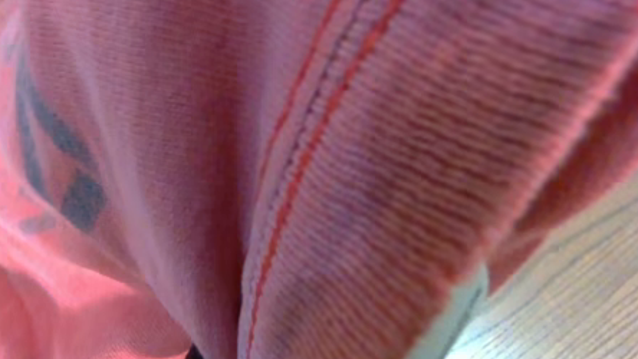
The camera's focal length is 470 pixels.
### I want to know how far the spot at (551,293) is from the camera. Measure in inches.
The camera is 13.3 in from the spot at (551,293).

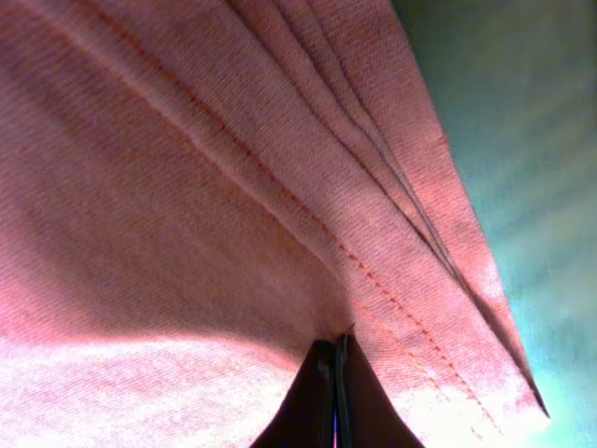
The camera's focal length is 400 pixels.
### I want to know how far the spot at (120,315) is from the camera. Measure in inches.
The camera is 3.5 in from the spot at (120,315).

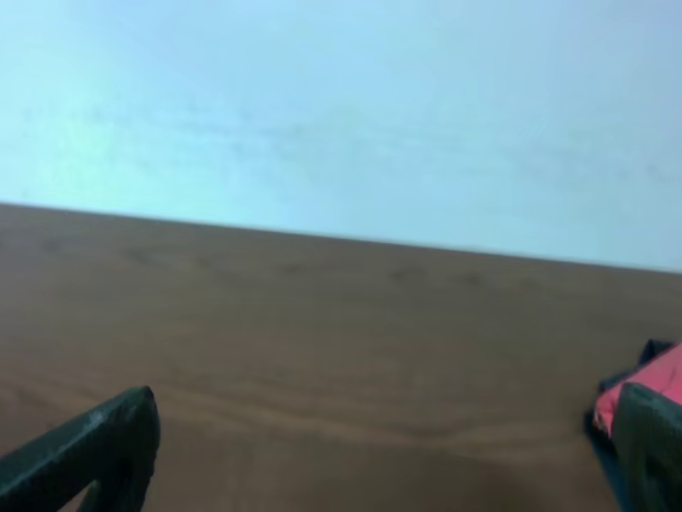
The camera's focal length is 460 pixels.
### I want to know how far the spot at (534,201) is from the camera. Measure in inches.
The camera is 24.0 in from the spot at (534,201).

